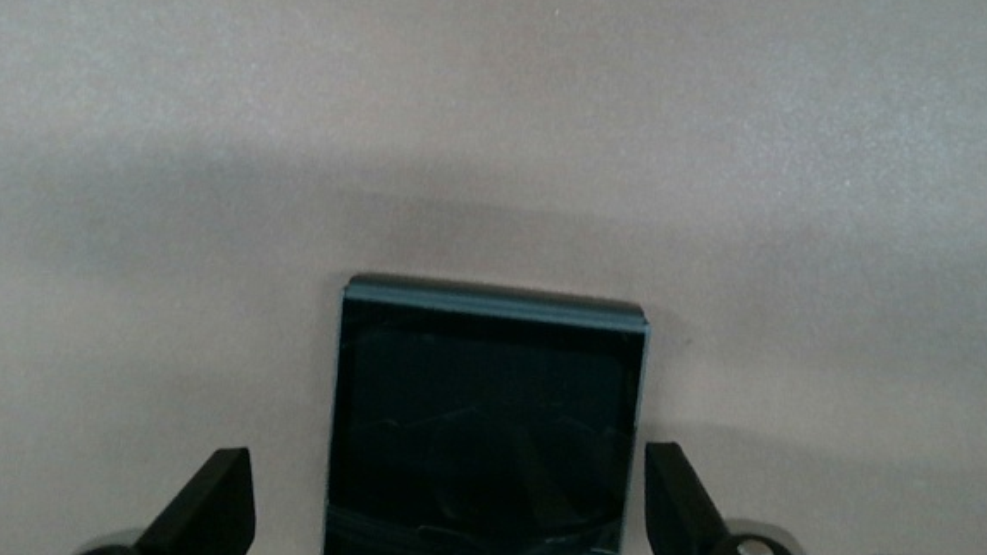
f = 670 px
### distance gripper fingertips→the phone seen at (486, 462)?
About 0.012 m.

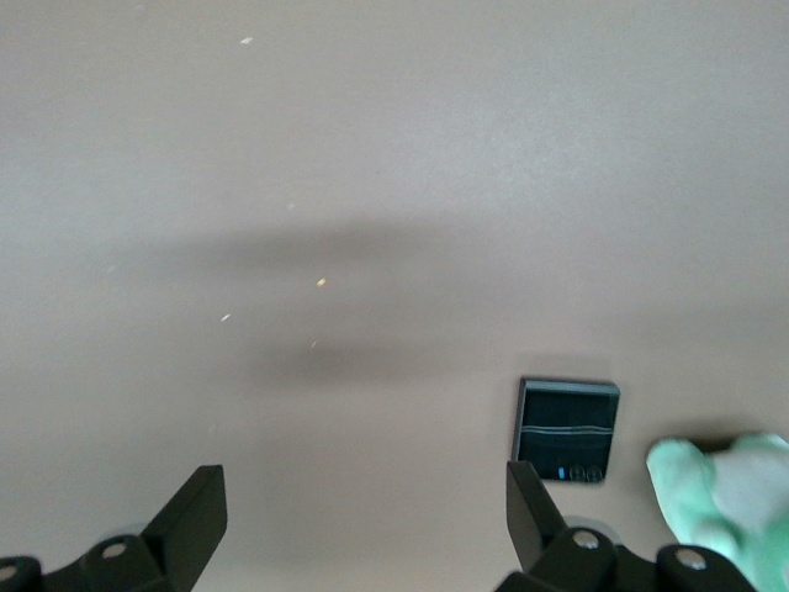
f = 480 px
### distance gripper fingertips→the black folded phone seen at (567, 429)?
About 0.255 m.

